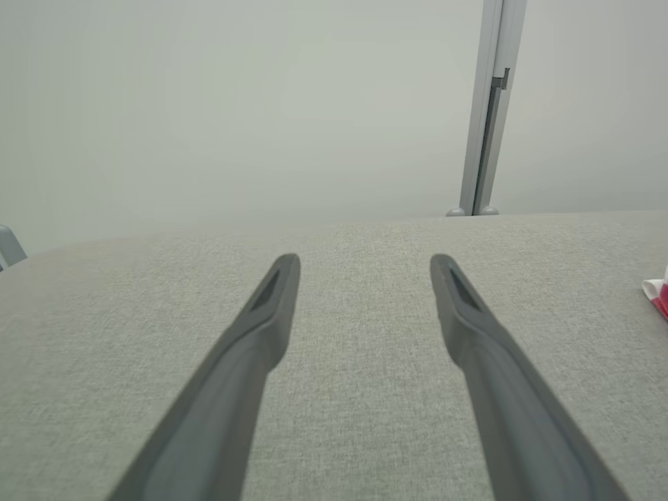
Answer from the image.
1. Give me the range from the camera to pixel (578, 227).
A: 33 cm B: 47 cm C: 67 cm
A: 33 cm
2. I wonder if pixel (568, 75) is further away from the camera than pixel (645, 325).
A: No B: Yes
B: Yes
3. Is pixel (245, 51) located more distant from the camera compared to pixel (557, 280)?
A: No B: Yes
B: Yes
4. Looking at this photo, what's the depth of pixel (644, 408)?
A: 16 cm B: 9 cm
A: 16 cm
5. Estimate the camera's range to pixel (614, 87).
A: 106 cm B: 52 cm C: 217 cm
B: 52 cm
6. Checking: how far is pixel (645, 325) from pixel (557, 280)?
A: 2 cm B: 4 cm C: 10 cm D: 6 cm
D: 6 cm
